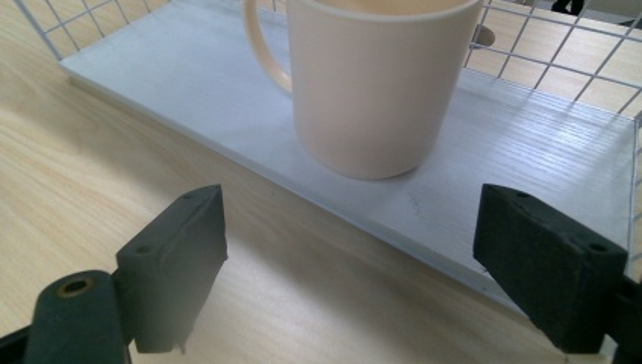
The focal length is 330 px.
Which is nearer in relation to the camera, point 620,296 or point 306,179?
point 620,296

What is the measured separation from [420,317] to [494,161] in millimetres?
100

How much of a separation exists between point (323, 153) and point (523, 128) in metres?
0.130

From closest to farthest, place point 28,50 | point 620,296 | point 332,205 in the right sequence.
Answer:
1. point 620,296
2. point 332,205
3. point 28,50

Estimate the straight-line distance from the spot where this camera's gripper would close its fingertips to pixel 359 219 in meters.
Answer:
0.063

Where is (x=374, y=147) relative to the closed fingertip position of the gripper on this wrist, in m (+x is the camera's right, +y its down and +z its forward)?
(0.018, -0.025, 0.047)

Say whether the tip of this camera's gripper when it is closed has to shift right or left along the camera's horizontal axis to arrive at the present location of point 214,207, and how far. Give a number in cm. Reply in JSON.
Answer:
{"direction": "left", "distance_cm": 3.8}

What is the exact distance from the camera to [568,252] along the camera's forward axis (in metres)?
0.068

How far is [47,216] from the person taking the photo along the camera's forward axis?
0.630 feet

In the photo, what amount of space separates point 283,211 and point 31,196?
0.519 feet

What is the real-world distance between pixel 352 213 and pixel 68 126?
21.8 centimetres

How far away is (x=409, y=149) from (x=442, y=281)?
0.068 meters

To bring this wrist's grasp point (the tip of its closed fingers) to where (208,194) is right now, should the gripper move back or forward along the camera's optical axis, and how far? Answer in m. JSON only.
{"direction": "back", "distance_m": 0.023}

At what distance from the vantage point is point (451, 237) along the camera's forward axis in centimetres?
16.0

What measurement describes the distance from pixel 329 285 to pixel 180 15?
287 mm

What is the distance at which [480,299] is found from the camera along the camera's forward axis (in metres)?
0.157

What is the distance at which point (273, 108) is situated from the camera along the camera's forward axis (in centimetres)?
22.1

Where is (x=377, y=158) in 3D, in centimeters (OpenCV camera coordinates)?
(2.9, -1.2, 16.6)

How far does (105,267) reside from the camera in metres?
0.172

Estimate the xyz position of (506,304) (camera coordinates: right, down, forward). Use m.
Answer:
(0.088, 0.057, 0.153)

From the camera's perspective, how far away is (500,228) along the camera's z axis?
0.090 meters

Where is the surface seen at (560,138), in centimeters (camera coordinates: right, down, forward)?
(14.8, -2.7, 20.0)

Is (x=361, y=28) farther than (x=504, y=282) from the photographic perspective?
Yes

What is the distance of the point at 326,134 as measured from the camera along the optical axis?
0.165m

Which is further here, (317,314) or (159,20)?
(159,20)

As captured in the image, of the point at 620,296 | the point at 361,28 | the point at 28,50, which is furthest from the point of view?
the point at 28,50

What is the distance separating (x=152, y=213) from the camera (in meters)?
0.192
